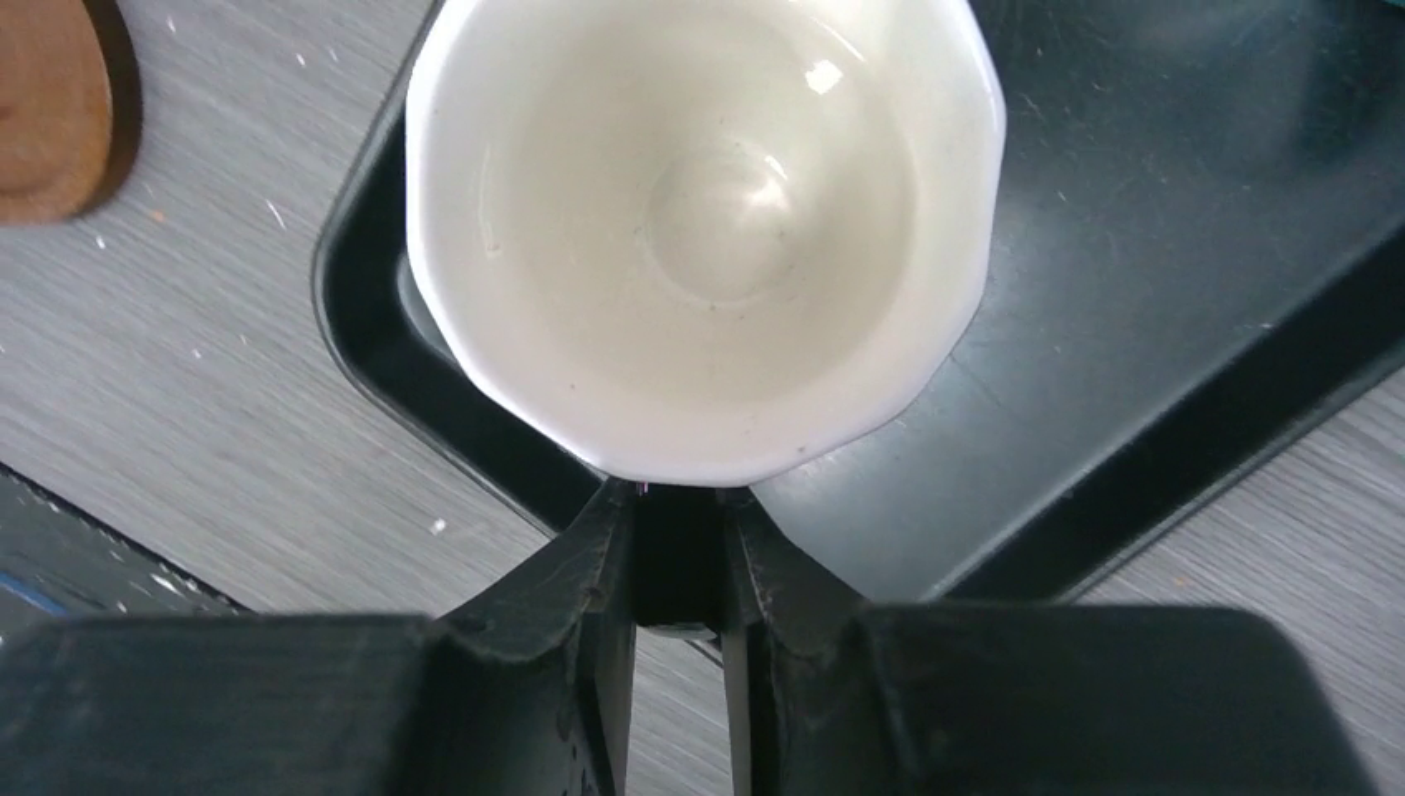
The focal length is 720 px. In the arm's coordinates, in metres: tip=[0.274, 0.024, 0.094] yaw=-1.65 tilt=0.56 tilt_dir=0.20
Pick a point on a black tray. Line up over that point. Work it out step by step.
Black tray: pixel (1187, 324)
Going straight down, the gripper lands at: (679, 493)
Gap right in the picture ≈ 0.128 m
Gap up in the picture ≈ 0.024 m
Picture right, in the arm's axes = (cos(yaw), sin(yaw)) = (cos(-1.65), sin(-1.65)) = (-0.079, -0.997)
Picture up, in the arm's axes = (-sin(yaw), cos(yaw)) = (0.997, -0.079)
Move = gap right × picture right + gap up × picture up = 0.128 × (-0.079, -0.997) + 0.024 × (0.997, -0.079) = (0.014, -0.130) m
Goal = tip + move = (0.274, 0.024) + (0.014, -0.130) = (0.288, -0.106) m
Length of the move = √(0.014² + (-0.130)²) = 0.131 m
Lined up already (within 0.02 m)? 0.131 ≥ 0.02, so no
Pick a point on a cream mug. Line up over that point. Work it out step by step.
Cream mug: pixel (704, 166)
Going straight down, the gripper lands at: (679, 493)
Gap right in the picture ≈ 0.006 m
Gap up in the picture ≈ 0.065 m
Picture right, in the arm's axes = (cos(yaw), sin(yaw)) = (cos(-1.65), sin(-1.65)) = (-0.079, -0.997)
Picture up, in the arm's axes = (-sin(yaw), cos(yaw)) = (0.997, -0.079)
Move = gap right × picture right + gap up × picture up = 0.006 × (-0.079, -0.997) + 0.065 × (0.997, -0.079) = (0.064, -0.011) m
Goal = tip + move = (0.274, 0.024) + (0.064, -0.011) = (0.338, 0.013) m
Length of the move = √(0.064² + (-0.011)²) = 0.065 m
Lined up already (within 0.02 m)? 0.065 ≥ 0.02, so no
